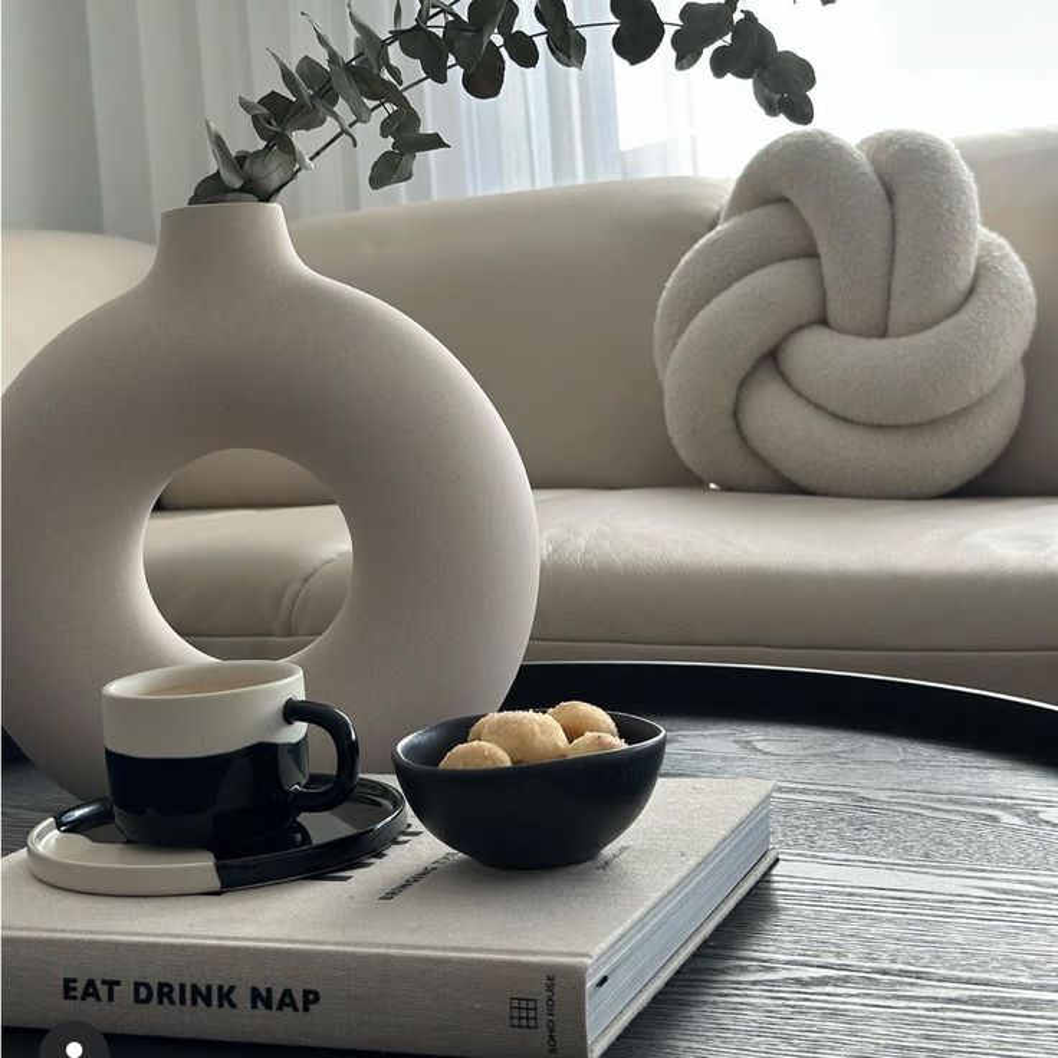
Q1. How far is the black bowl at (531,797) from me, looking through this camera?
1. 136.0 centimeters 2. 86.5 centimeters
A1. 2

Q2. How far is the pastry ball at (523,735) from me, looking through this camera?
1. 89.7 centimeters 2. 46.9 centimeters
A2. 1

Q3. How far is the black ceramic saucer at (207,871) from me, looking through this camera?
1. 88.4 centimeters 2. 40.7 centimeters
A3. 1

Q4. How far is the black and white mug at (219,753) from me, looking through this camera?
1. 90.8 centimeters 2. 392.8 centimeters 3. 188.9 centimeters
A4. 1

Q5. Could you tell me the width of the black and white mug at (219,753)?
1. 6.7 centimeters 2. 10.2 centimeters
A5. 2

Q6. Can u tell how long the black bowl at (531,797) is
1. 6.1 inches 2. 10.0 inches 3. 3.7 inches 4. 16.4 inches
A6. 3

